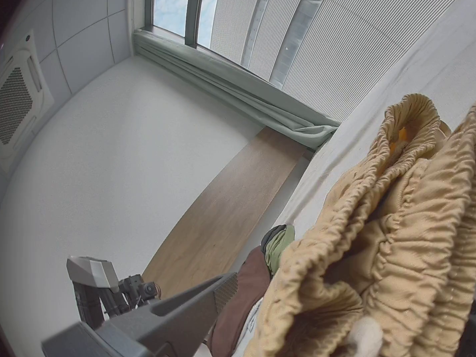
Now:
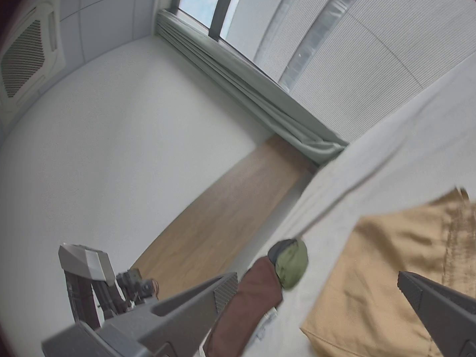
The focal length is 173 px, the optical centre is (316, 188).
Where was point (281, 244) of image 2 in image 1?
[271, 232]
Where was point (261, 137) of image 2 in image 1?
[252, 132]
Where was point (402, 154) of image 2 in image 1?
[381, 115]
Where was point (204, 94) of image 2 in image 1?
[191, 100]
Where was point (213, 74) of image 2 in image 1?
[197, 79]
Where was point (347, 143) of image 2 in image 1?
[339, 123]
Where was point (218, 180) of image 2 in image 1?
[214, 181]
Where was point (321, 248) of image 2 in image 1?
[304, 229]
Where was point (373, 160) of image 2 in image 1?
[357, 130]
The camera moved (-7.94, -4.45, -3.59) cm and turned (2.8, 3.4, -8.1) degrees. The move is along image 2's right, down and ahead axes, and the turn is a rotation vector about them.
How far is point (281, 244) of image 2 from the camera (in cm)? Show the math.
Match in image 1: (271, 232)
Lens distortion: small
With the camera's turn undone = (271, 232) rotated by (-2.8, -3.4, 8.1) degrees = (253, 234)
Shift in x = 253 - 281 = -28 px
Pixels from centre = 253 - 316 = -63 px
Depth = (focal length * move right - pixels from centre * move ahead) / shift = (173 * (-7.94) - (-63) * (-3.59)) / (-28) = (-1373.62 - 226.17) / (-28) = -1599.79 / (-28) = 57.1 cm
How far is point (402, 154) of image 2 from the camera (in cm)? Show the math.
Match in image 1: (381, 115)
Lens distortion: too large to triangulate
Depth ~ 44.4 cm
